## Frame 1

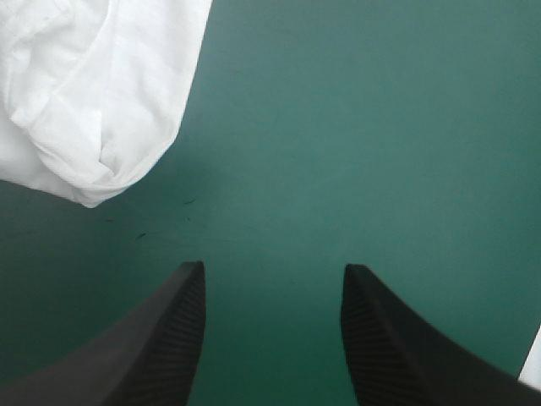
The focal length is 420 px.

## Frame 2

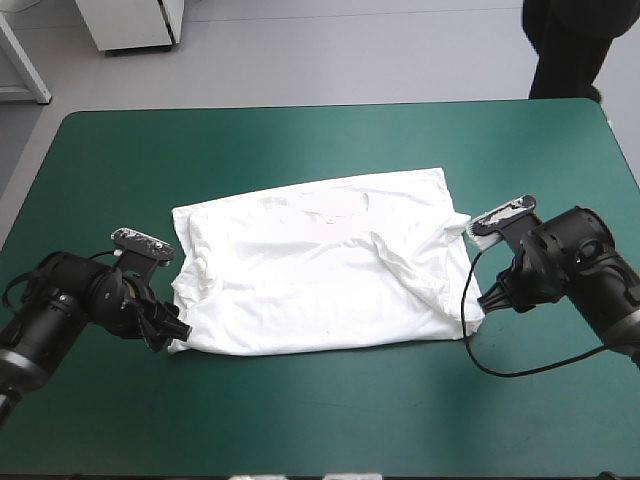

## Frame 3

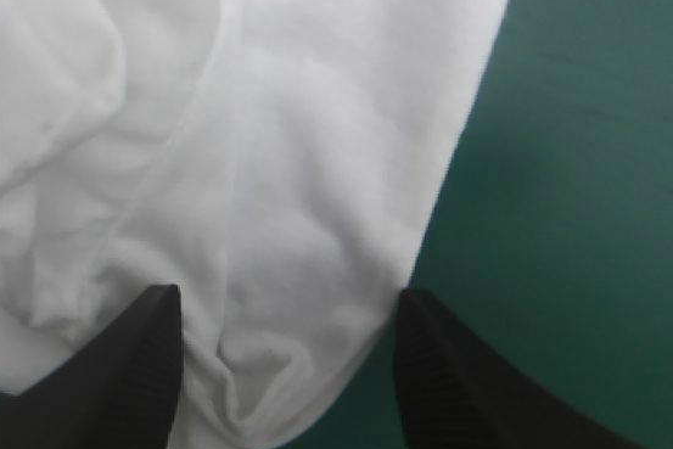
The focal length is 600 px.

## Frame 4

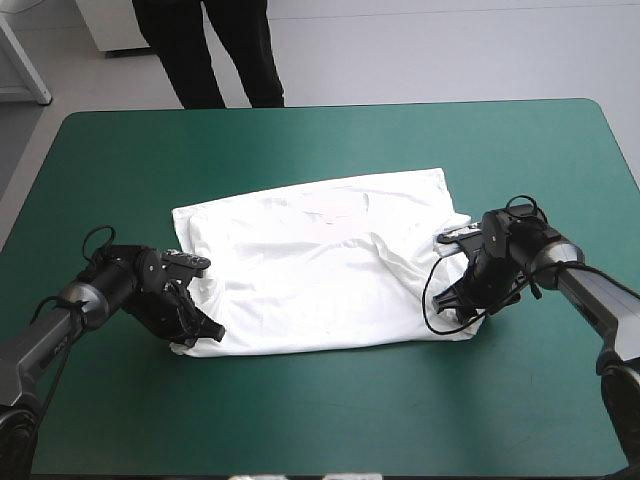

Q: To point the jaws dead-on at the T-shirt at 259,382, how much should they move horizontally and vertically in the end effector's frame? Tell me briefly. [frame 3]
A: Move 0.2 inches left and 0.7 inches down.
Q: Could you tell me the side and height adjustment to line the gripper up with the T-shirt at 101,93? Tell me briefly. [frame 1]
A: Go 3.6 inches left and 1.5 inches up.
